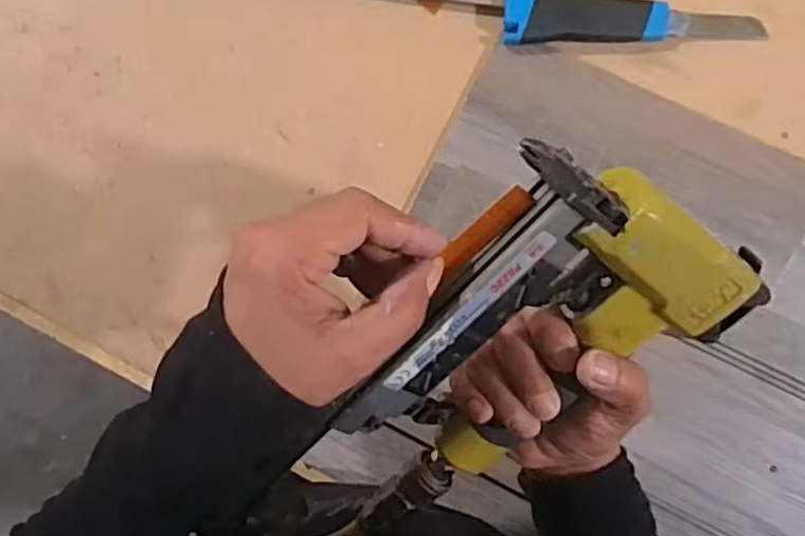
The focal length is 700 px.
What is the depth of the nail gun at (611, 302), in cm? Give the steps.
Endpoints: (347, 502), (761, 268)
True size ~ 24.6 cm
Size in the image = sqrt((761 - 347)**2 + (502 - 268)**2) = 476 px
Depth = focal length * true size / size in the image = 700 * 24.6 / 476 = 36.2 cm
